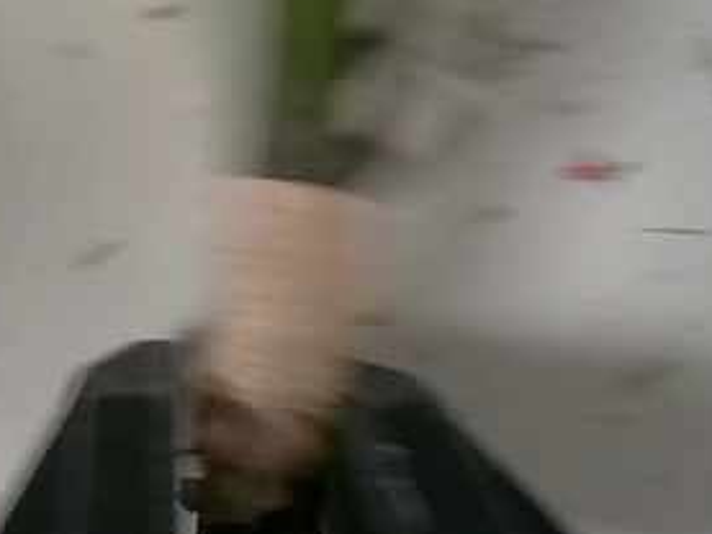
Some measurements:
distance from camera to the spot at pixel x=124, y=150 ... 11.0 cm.
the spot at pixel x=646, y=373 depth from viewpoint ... 11.3 cm.
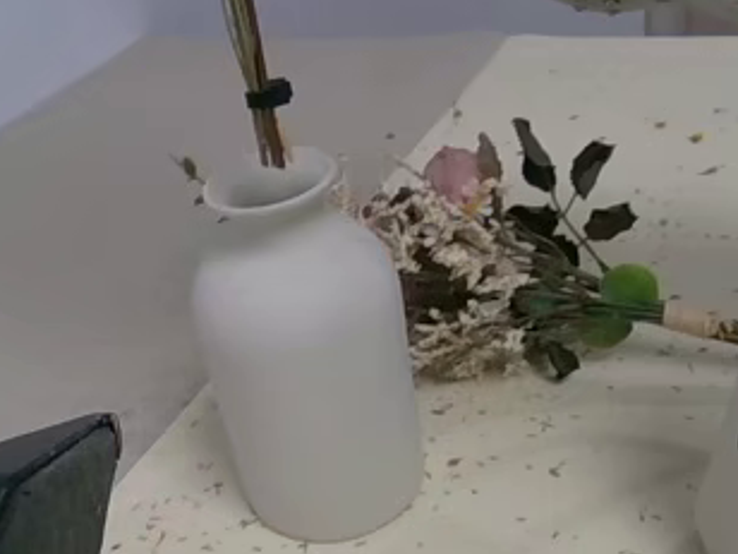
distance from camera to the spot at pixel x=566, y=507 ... 34.6 cm.
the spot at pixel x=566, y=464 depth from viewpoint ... 36.6 cm.
